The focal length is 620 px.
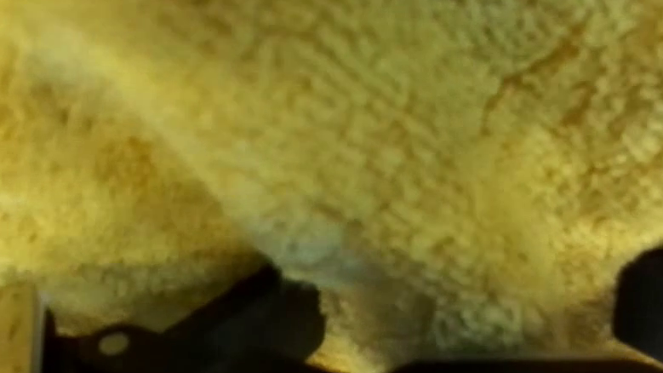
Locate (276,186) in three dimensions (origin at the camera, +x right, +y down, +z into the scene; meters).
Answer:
(-0.009, 0.000, 0.104)

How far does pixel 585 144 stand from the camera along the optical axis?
107mm

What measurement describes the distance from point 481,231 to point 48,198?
7.5cm

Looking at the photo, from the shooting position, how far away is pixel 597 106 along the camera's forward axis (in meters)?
0.10

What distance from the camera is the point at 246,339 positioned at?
0.358 ft

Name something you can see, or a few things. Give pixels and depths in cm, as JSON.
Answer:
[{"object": "folded towel", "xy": [374, 54], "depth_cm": 9.4}]

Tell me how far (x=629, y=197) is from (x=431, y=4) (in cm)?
5.1

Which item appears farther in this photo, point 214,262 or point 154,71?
point 214,262

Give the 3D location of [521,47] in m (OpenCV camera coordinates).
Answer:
(0.030, -0.022, 0.099)

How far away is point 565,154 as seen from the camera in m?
0.11

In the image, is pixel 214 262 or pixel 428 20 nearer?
pixel 428 20

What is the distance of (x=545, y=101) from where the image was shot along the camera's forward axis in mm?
104

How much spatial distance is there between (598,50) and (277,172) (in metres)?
0.06

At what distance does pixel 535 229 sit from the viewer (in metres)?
0.11

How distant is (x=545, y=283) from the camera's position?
11.4cm

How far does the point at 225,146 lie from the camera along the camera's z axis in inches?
3.99
